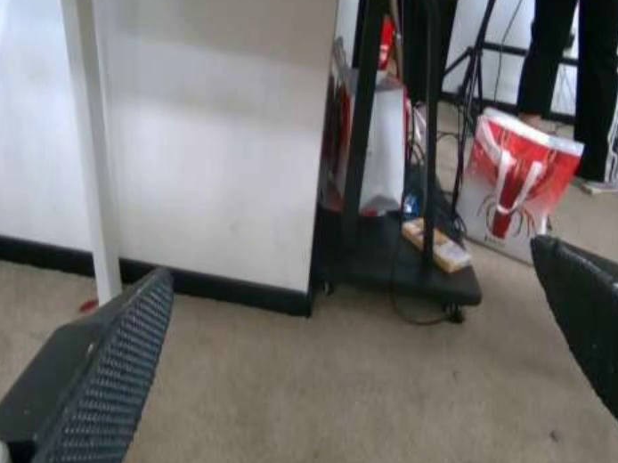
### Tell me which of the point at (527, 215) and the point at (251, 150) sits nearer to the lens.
the point at (251, 150)

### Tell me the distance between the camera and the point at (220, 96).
approximately 83 cm

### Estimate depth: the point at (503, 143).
approximately 125 cm

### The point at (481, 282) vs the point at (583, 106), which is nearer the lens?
the point at (481, 282)

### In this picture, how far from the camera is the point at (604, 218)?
approximately 166 cm

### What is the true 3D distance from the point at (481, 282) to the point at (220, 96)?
approximately 80 cm

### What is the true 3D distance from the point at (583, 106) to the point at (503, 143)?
approximately 77 cm

